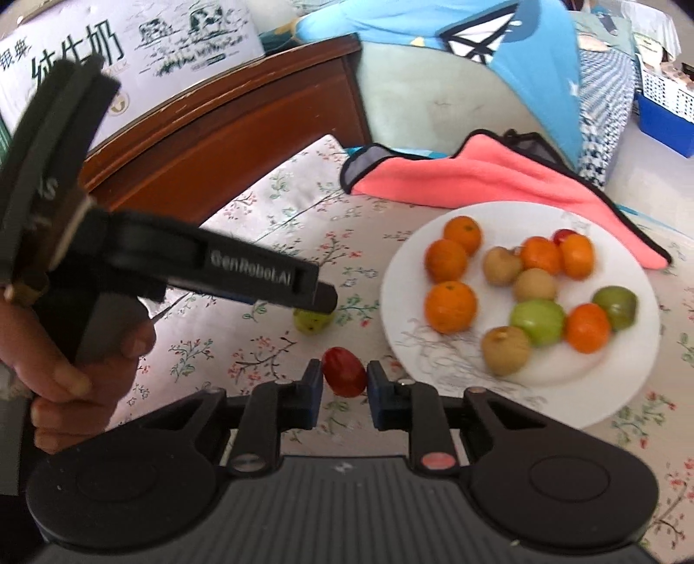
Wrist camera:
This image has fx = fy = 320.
d(the surface at (x=110, y=283), the small dark red oval fruit located at (x=343, y=373)) ... 9.9 centimetres
the yellow-green fruit located at (x=311, y=322) depth value ... 22.1 centimetres
lens-to-small dark red oval fruit located at (x=343, y=373) distance ... 12.6 centimetres
nearest to cam (the surface at (x=233, y=187)|the surface at (x=110, y=283)) ... the surface at (x=110, y=283)
distance from camera to the surface at (x=569, y=106) ... 23.3 centimetres
